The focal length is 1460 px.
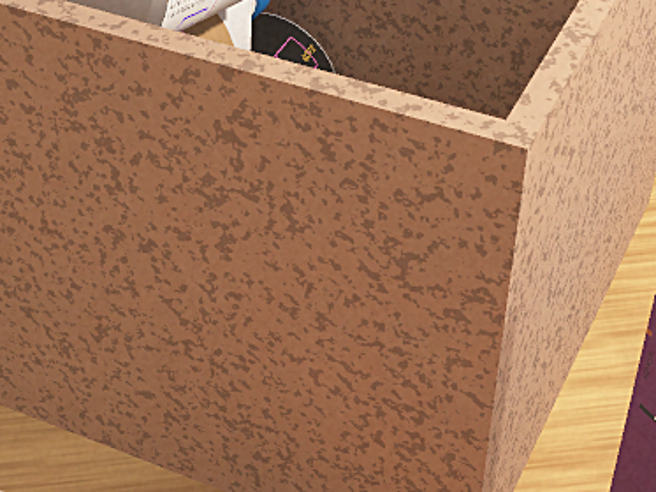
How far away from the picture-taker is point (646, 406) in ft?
1.609

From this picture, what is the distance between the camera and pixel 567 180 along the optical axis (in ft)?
1.668

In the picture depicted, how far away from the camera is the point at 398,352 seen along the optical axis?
510 millimetres

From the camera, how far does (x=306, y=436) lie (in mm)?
563

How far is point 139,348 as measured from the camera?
0.574 m

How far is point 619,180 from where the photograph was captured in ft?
2.067

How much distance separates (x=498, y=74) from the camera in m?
0.732

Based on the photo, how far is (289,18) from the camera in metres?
0.766

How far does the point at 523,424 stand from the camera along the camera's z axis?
0.583 meters
